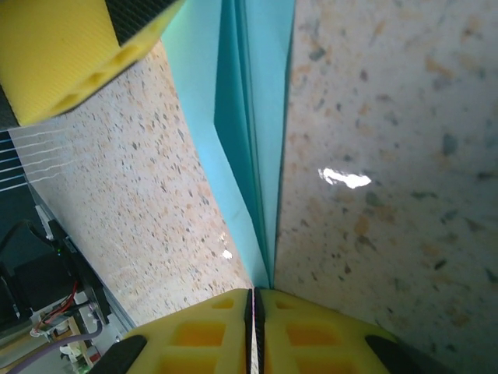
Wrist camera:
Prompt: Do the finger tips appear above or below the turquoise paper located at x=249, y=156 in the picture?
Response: below

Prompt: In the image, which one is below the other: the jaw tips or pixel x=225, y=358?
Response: pixel x=225, y=358

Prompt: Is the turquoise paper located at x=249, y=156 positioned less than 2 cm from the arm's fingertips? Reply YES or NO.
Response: NO

